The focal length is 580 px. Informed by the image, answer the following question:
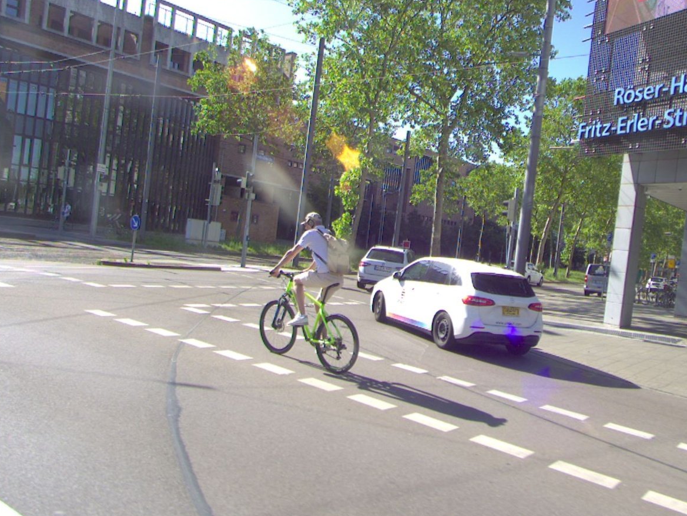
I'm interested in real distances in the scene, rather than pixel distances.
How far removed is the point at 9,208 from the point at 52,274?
1466 inches

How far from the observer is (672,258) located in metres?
48.2

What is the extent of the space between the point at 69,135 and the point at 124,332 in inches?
1741

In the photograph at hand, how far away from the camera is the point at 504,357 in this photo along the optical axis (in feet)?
32.8

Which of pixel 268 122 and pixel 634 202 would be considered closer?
pixel 634 202

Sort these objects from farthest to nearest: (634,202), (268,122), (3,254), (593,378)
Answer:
1. (268,122)
2. (3,254)
3. (634,202)
4. (593,378)

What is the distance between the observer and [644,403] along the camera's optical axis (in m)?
7.44

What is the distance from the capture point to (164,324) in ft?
29.4

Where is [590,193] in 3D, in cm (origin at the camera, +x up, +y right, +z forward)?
(545, 2155, 4844)

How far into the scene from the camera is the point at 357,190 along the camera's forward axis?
2663 cm

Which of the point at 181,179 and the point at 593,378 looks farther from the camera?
the point at 181,179

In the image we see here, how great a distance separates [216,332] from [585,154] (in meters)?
11.4

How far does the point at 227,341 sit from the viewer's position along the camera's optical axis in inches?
324

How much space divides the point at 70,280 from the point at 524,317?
9163mm

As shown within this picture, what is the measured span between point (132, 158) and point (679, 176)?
4496 cm

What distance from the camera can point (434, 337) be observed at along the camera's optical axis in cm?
1034

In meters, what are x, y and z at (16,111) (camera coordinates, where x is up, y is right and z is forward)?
(10.26, -23.57, 45.25)

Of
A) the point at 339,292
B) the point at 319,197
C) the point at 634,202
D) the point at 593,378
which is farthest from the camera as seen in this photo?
the point at 319,197

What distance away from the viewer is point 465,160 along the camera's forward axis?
29740mm

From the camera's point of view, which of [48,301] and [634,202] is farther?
[634,202]

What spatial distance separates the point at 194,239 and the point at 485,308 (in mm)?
25997

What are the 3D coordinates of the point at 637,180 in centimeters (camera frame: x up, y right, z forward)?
(206, 810, 1520)

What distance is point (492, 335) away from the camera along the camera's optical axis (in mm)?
9150
